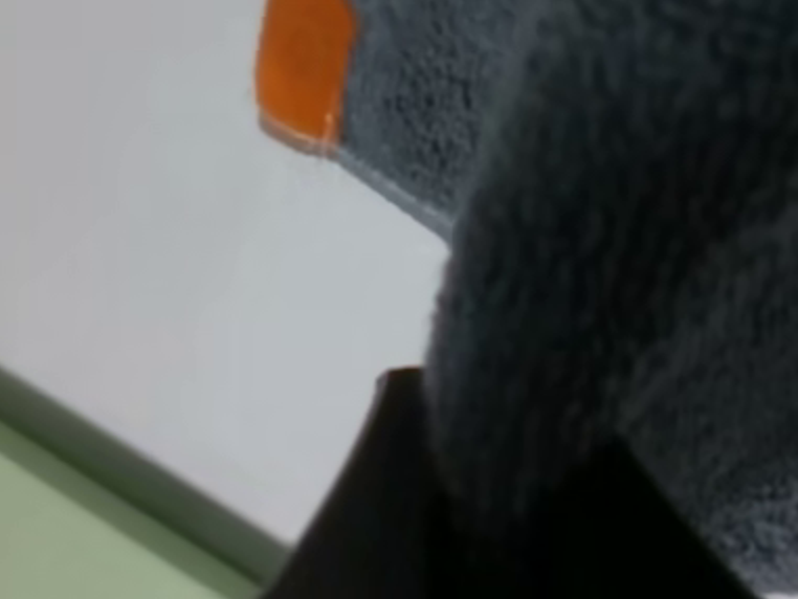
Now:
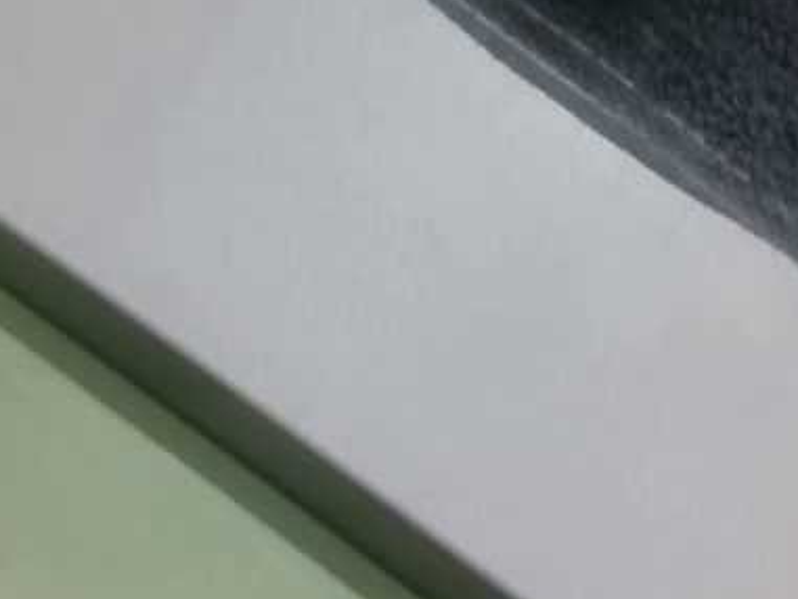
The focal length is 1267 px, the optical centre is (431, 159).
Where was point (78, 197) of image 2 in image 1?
[137, 344]
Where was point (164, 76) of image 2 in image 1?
[194, 233]
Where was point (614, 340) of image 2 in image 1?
hidden
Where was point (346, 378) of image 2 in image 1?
hidden
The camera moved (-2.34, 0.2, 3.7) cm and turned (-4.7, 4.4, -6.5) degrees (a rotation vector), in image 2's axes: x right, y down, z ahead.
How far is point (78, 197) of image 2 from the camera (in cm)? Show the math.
Same point in image 1: (137, 344)
Lens distortion: small
Corrected for the turn = (137, 344) rotated by (4.7, -4.4, 6.5) degrees = (22, 201)
Parallax in x = 22 − 78 = -56 px
Pixels from centre = 22 − 431 = -409 px
Depth = (focal length × move right − pixels from centre × move ahead) / parallax = (1267 × (-2.34) − (-409) × 3.7) / (-56) = (-2964.78 − (-1513.3)) / (-56) = -1451.48 / (-56) = 25.9 cm
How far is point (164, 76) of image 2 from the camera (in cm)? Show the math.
Same point in image 1: (194, 233)
Lens distortion: small
Corrected for the turn = (194, 233) rotated by (4.7, -4.4, 6.5) degrees = (91, 96)
Parallax in x = 91 − 164 = -73 px
Pixels from centre = 91 − 431 = -340 px
Depth = (focal length × move right − pixels from centre × move ahead) / parallax = (1267 × (-2.34) − (-340) × 3.7) / (-73) = (-2964.78 − (-1258)) / (-73) = -1706.78 / (-73) = 23.4 cm
